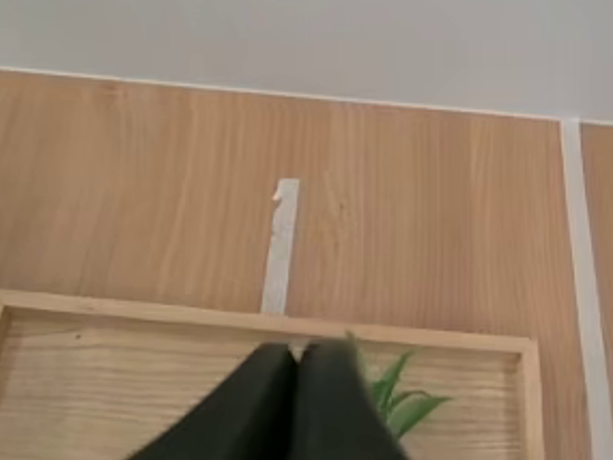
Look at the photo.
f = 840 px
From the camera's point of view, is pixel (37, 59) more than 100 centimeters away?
Nope
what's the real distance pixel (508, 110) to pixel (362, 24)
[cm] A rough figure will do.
I get 11 centimeters.
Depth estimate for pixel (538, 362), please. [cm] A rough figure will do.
It's roughly 39 centimeters from the lens.
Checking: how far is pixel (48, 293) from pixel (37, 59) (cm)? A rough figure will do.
Approximately 15 centimeters.
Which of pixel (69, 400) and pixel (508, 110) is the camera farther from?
pixel (508, 110)
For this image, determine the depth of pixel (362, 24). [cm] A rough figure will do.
Looks like 43 centimeters.
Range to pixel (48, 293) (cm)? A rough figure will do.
The depth is 44 centimeters.
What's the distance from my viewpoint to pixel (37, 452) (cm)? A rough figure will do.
39 centimeters from the camera.
